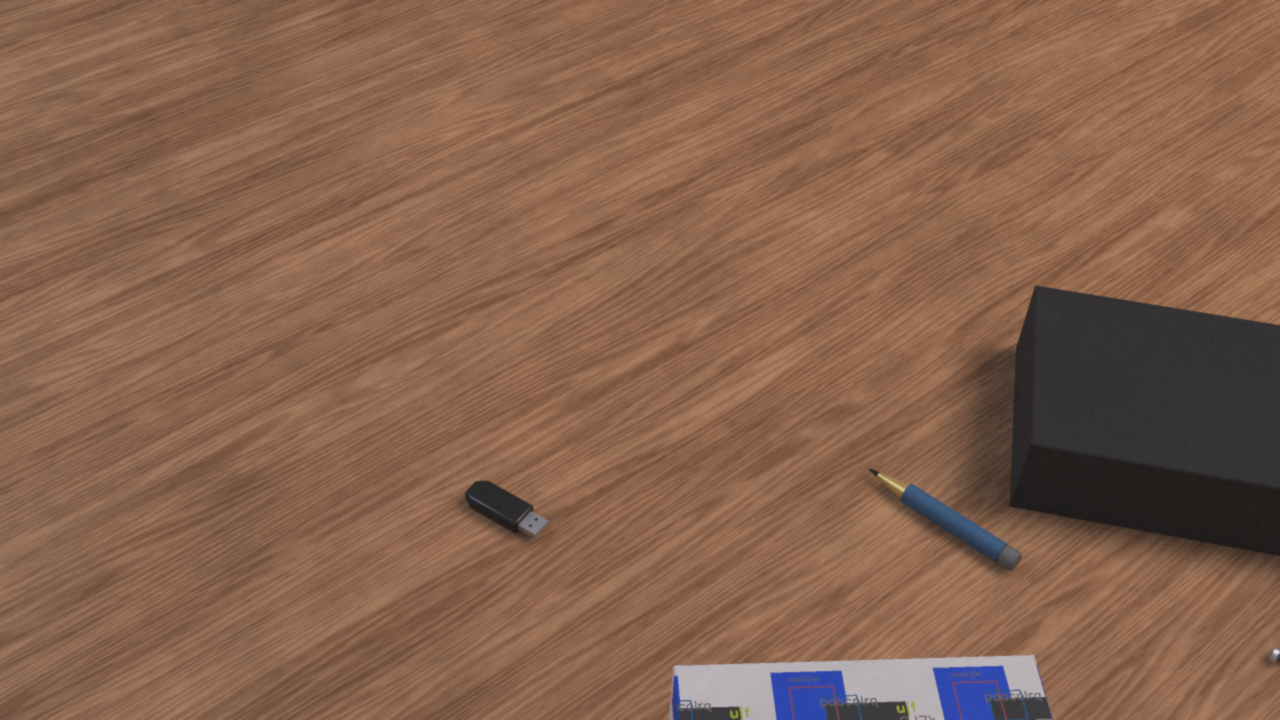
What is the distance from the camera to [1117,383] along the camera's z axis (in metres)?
0.790

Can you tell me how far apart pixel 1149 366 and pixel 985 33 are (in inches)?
17.33

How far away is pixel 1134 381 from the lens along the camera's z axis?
791 millimetres

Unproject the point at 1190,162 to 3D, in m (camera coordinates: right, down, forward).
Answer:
(0.405, -0.145, 1.030)

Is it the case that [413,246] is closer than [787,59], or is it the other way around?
[413,246]

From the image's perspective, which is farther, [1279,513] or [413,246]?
[413,246]

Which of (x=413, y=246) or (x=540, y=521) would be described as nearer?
(x=540, y=521)

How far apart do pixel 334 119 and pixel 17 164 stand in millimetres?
223

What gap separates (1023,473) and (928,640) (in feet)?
0.368

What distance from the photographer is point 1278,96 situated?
1094 mm

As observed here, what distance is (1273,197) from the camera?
1.003 meters

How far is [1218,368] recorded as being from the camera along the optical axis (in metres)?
0.801

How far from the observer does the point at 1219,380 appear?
794 mm

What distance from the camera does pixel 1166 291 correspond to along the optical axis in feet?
3.046

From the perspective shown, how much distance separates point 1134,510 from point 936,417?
0.415ft

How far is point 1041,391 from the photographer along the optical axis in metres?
0.784

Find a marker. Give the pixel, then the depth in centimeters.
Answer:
(952,522), 77.2 centimeters

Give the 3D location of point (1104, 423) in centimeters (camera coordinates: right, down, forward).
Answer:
(25.5, 3.5, 76.8)
